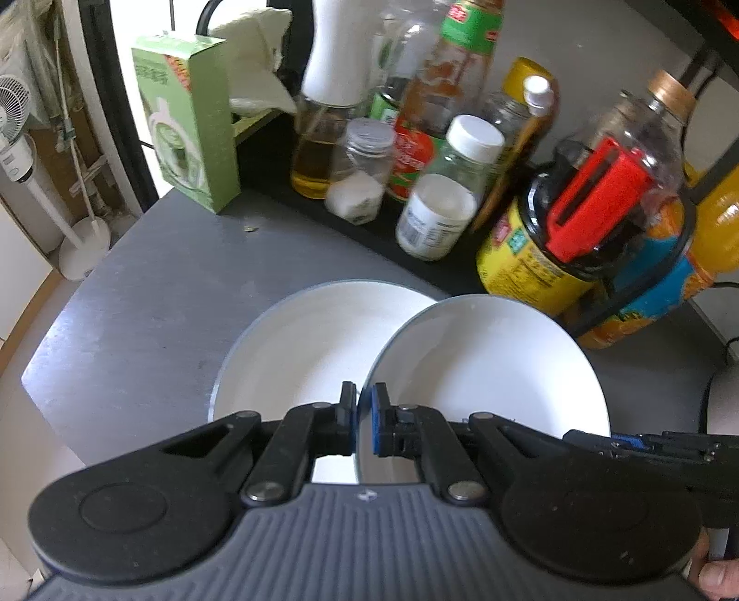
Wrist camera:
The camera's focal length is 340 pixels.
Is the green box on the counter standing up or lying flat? Standing up
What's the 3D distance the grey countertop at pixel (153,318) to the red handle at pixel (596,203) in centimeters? 33.3 centimetres
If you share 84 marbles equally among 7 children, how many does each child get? Each child gets 12 marbles.
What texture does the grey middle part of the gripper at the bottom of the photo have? It has narrow parallel ridges running along it.
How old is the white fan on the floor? Can't tell from the photo
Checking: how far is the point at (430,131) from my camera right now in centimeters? 24.1 centimetres
